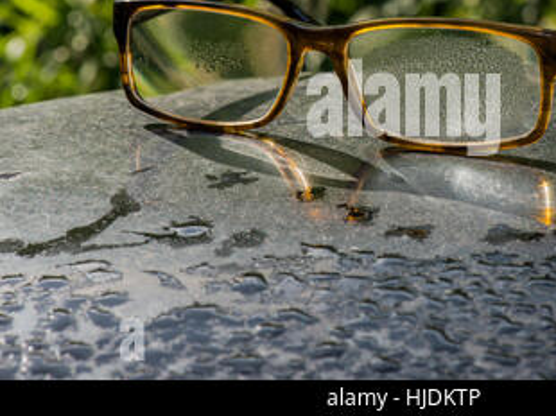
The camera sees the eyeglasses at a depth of 397 mm.
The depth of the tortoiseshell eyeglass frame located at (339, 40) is 397 mm.
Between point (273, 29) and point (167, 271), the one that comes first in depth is point (167, 271).
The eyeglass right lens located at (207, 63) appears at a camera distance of 433 mm.
